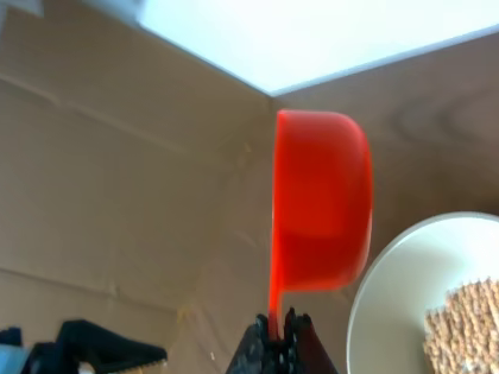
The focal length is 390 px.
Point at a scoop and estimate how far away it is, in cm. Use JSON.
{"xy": [323, 166], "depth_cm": 9.7}
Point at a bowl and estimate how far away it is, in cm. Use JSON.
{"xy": [466, 247], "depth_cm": 27.4}
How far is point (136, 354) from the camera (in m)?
0.328
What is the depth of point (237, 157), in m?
0.974
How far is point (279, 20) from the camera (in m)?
0.592
